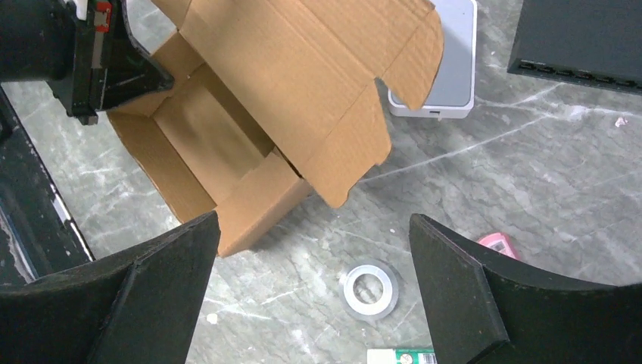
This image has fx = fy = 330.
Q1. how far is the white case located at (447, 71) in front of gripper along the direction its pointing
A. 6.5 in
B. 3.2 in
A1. A

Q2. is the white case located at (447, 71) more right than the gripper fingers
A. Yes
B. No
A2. A

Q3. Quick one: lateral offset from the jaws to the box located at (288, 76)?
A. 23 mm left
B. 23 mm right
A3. A

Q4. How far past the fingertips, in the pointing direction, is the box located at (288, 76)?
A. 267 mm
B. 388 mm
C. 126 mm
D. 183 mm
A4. C

